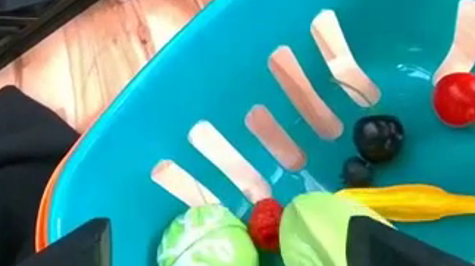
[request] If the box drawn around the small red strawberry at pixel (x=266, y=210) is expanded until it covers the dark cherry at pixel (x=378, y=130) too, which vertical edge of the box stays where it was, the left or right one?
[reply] left
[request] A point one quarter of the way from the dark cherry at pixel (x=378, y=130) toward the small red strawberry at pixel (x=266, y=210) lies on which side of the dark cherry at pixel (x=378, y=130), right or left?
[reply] left
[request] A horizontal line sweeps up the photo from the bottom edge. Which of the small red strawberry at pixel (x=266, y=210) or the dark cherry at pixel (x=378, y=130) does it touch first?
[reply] the small red strawberry
